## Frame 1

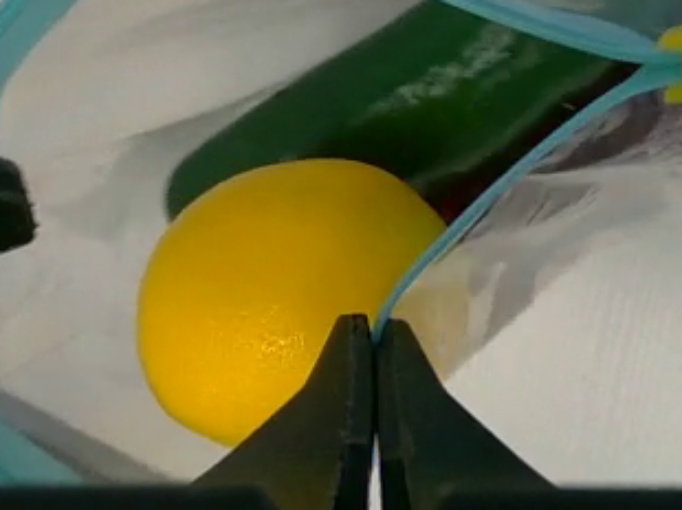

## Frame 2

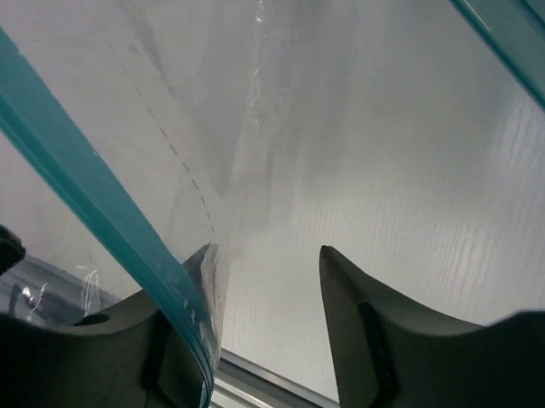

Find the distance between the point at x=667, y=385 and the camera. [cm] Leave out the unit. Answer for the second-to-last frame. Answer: 30.4
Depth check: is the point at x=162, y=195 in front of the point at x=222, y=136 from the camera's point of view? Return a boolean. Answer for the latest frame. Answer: False
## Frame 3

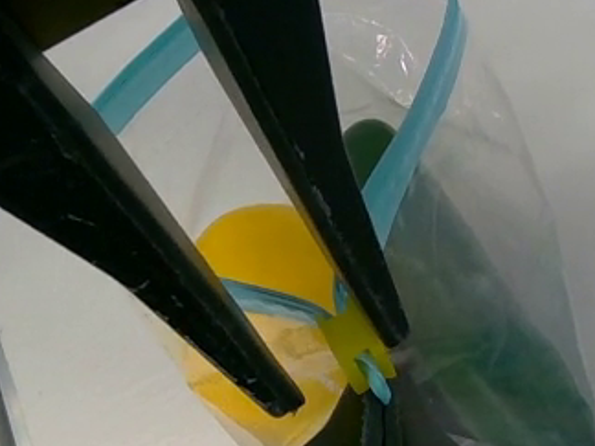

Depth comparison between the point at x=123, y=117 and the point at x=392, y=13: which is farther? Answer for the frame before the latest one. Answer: point at x=123, y=117
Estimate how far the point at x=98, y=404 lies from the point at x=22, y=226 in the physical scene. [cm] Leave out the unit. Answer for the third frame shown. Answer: 12.8
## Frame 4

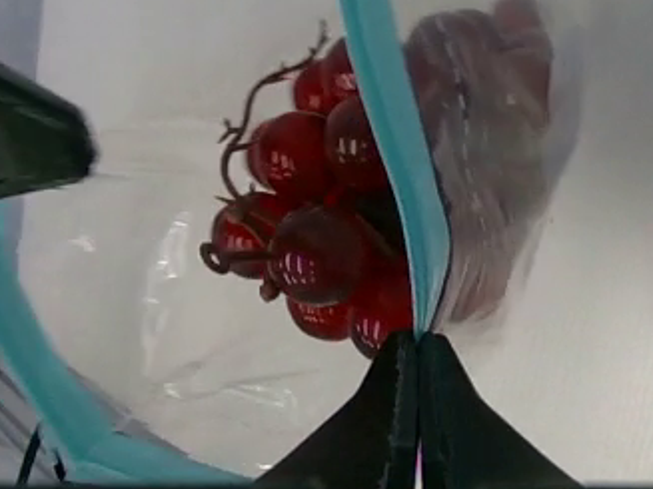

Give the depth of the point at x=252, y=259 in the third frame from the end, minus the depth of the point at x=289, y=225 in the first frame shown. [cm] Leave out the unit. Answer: 13.1
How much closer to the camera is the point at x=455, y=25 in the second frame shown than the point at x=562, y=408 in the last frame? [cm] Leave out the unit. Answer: 12.9
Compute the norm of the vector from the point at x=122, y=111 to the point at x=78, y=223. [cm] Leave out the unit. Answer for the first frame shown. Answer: 6.1
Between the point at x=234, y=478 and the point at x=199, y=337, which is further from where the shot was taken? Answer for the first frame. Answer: point at x=199, y=337
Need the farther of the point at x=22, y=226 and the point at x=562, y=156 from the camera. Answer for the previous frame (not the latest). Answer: point at x=22, y=226
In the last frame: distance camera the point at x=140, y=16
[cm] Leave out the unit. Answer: 59.5
